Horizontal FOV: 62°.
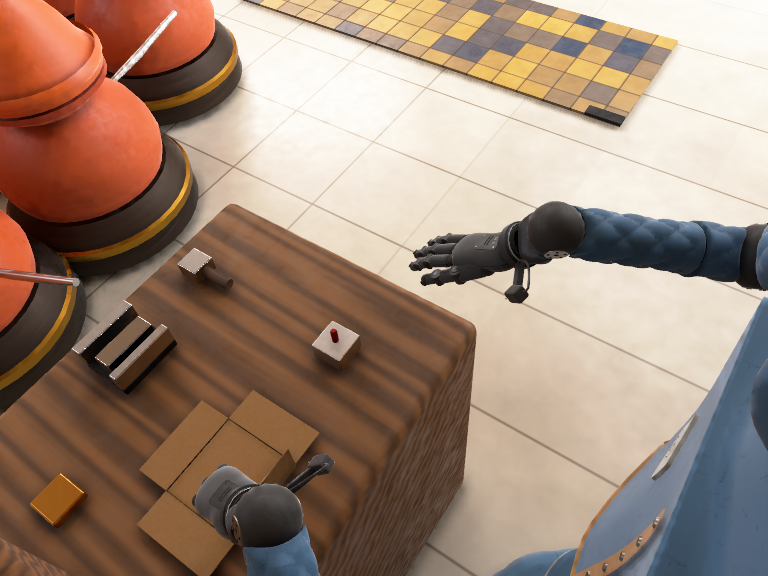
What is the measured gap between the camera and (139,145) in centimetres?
209.3

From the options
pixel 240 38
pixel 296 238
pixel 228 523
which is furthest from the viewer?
pixel 240 38

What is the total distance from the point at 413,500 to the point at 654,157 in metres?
1.751

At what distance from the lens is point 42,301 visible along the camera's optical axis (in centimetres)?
195.7

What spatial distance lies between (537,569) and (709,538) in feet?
3.602

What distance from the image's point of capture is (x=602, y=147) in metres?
2.472

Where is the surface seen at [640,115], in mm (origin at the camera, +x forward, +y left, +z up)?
(2567, -1026, 690)

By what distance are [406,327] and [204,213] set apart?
59.22 inches

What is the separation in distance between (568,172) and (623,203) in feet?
0.780

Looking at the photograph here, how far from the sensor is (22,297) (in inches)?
74.60

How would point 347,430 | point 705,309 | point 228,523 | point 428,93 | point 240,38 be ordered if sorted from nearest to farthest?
point 228,523
point 347,430
point 705,309
point 428,93
point 240,38

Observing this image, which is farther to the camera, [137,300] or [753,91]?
[753,91]

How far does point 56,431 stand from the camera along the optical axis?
3.446ft

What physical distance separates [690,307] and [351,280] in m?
1.313

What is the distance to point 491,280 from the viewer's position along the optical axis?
6.986 feet

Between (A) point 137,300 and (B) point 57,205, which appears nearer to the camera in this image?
(A) point 137,300

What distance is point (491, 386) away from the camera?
1898mm

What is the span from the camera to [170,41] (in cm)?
250.0

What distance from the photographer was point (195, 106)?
2.690 metres

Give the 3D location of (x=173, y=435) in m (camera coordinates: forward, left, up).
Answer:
(1.019, 0.334, -0.234)

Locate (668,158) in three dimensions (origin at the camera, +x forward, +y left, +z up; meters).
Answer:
(2.413, -1.069, 0.487)

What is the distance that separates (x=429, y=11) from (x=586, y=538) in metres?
2.855

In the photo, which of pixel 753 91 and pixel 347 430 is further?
pixel 753 91
